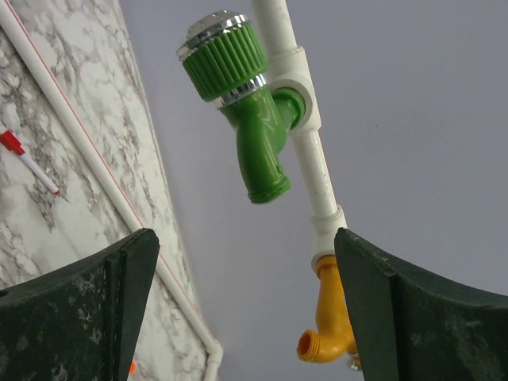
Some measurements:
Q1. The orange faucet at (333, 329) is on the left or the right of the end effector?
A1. right

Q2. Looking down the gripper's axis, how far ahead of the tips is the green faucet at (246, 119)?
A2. approx. 3.8 centimeters

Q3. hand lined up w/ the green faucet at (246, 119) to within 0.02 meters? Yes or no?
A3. no

